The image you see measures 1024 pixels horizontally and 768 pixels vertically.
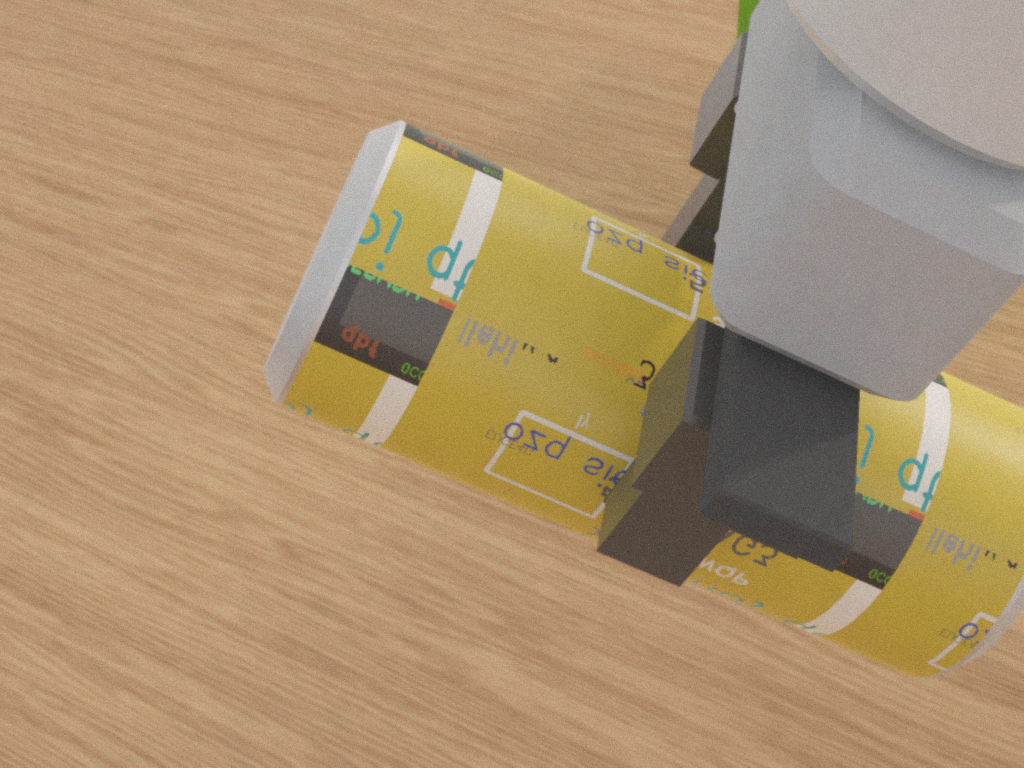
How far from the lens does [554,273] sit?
0.264m

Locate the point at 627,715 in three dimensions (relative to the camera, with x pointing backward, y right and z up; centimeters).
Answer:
(-159.4, 11.2, -32.2)

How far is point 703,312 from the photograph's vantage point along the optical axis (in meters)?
0.271

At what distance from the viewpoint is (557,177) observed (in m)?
2.489

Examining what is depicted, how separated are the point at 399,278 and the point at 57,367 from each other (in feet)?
6.344

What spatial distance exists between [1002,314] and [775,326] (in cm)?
202.6

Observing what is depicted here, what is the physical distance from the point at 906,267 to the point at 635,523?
67 millimetres

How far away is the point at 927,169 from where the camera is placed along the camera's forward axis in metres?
0.206

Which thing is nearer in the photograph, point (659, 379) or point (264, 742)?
point (659, 379)

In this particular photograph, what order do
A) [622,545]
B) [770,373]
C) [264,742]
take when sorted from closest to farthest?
[770,373] → [622,545] → [264,742]

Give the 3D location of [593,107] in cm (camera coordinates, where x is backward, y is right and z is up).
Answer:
(-268.1, 13.3, 45.2)

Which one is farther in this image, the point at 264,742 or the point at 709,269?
the point at 264,742

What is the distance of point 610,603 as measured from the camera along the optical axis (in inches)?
67.83

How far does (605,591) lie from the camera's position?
1738mm

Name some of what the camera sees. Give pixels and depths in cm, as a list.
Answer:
- can [555,370]: 26.2 cm

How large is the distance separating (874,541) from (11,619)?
1.584 meters

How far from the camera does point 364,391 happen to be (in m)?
0.265

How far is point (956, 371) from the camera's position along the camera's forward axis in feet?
6.723
